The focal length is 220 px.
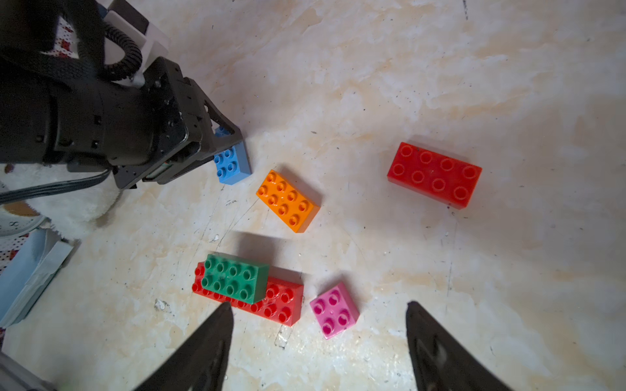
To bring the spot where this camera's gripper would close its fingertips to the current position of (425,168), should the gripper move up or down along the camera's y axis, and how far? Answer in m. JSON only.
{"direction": "up", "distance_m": 0.069}

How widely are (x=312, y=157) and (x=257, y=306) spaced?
0.156m

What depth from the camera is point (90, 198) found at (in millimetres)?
315

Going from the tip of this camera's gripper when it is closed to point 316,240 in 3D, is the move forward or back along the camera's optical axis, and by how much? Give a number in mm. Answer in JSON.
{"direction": "forward", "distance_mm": 136}

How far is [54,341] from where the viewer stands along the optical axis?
36.2 centimetres

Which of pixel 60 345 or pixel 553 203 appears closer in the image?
pixel 553 203

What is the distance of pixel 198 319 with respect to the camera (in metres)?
0.268

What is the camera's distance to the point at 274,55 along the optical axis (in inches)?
11.48

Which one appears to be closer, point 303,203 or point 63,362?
point 303,203

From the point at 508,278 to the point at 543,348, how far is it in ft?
0.153

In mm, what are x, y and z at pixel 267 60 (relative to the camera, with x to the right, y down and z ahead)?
(-63, -166, 294)

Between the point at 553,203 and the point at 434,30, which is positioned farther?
the point at 434,30

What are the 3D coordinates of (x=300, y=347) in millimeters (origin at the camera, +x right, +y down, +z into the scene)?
(-15, 145, 220)

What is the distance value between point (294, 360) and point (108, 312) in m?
0.308

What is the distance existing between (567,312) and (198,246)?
35.8cm

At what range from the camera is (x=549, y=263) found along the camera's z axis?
16.5 cm

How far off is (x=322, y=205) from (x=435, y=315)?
136 millimetres

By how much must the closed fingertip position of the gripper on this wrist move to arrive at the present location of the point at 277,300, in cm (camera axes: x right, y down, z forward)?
(-3.8, 4.9, 12.2)

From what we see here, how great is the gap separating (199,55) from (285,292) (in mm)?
355

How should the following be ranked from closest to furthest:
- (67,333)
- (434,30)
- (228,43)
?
(434,30)
(228,43)
(67,333)

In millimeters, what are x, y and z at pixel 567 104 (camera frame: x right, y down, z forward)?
(204, -66, 176)

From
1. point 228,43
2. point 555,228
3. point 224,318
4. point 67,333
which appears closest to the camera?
point 224,318

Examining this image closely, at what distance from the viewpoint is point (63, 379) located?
33.8 centimetres

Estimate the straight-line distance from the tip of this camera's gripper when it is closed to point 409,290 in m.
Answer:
0.133

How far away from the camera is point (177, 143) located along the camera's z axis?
16.7 cm

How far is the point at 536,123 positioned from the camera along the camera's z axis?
181 millimetres

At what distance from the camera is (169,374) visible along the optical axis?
62 mm
